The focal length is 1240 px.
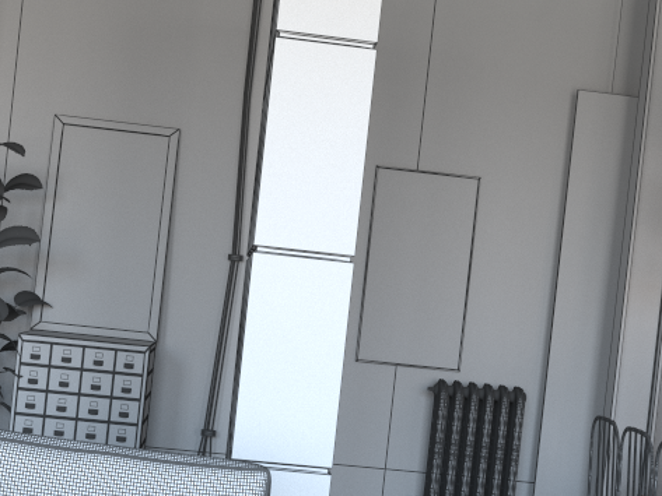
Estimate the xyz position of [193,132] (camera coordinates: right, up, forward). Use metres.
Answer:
(-0.91, 0.77, 8.33)

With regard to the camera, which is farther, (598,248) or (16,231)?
(598,248)

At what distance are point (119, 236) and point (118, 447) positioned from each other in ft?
14.8

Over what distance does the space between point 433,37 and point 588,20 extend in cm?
108

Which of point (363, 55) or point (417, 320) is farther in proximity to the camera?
point (417, 320)

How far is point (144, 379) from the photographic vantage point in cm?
759

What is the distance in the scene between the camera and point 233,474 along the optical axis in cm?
376

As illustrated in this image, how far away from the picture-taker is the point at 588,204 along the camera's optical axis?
836cm

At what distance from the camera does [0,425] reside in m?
8.17

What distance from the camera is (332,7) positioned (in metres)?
4.77

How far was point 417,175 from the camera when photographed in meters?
8.43

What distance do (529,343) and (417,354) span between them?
0.78m

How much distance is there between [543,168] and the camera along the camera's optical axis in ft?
27.9

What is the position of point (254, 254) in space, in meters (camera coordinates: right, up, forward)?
(-0.29, -0.03, 4.72)

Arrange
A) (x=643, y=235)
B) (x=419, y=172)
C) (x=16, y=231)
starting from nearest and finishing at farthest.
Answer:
1. (x=16, y=231)
2. (x=643, y=235)
3. (x=419, y=172)

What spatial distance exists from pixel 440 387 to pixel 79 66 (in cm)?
319

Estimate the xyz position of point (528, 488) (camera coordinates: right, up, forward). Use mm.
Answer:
(1359, -1657, 8452)

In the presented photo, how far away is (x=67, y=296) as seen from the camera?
319 inches

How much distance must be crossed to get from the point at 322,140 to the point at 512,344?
407 centimetres

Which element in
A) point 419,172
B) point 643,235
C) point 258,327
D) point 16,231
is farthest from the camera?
point 419,172

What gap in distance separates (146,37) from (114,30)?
21 centimetres

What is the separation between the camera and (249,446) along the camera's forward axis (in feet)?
15.4

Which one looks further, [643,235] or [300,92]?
[643,235]
